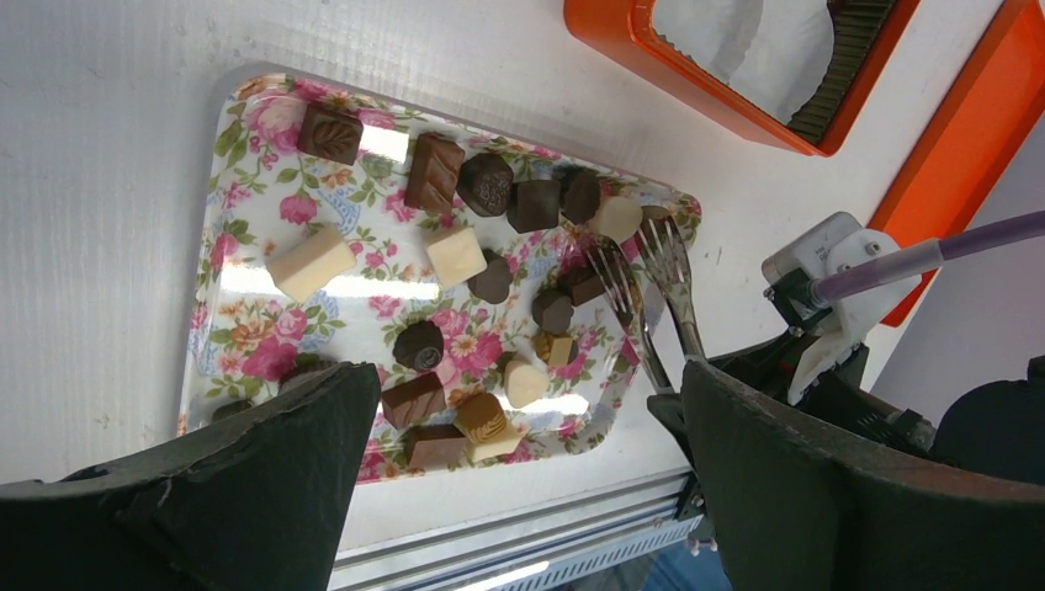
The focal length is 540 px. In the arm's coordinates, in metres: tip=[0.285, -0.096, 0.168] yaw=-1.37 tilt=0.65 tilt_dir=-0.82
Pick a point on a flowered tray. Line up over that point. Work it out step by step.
Flowered tray: pixel (281, 191)
Going straight down, the gripper lands at: (360, 202)
Offset right in the image ~ -0.033 m
Offset up in the image ~ 0.012 m
Image right, in the arm's axes = (cos(yaw), sin(yaw)) = (cos(-1.37), sin(-1.37)) = (0.199, -0.980)
Image up, in the arm's axes = (-sin(yaw), cos(yaw)) = (0.980, 0.199)
Move = offset right * image right + offset up * image up = -0.033 * (0.199, -0.980) + 0.012 * (0.980, 0.199) = (0.005, 0.035) m
Target = tip + move = (0.285, -0.096) + (0.005, 0.035) = (0.290, -0.061) m
Length of the move = sqrt(0.005**2 + 0.035**2) = 0.035 m
Lined up before the move (within 0.02 m)? 0.035 >= 0.02, so no
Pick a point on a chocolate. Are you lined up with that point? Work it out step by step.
Chocolate: pixel (436, 153)
Going straight down, the gripper lands at: (360, 202)
Offset right in the image ~ 0.036 m
Offset up in the image ~ 0.021 m
Image right, in the arm's axes = (cos(yaw), sin(yaw)) = (cos(-1.37), sin(-1.37)) = (0.199, -0.980)
Image up, in the arm's axes = (-sin(yaw), cos(yaw)) = (0.980, 0.199)
Move = offset right * image right + offset up * image up = 0.036 * (0.199, -0.980) + 0.021 * (0.980, 0.199) = (0.028, -0.031) m
Target = tip + move = (0.285, -0.096) + (0.028, -0.031) = (0.313, -0.127) m
Length of the move = sqrt(0.028**2 + (-0.031)**2) = 0.042 m
Lined up (within 0.02 m)? 0.042 >= 0.02, so no
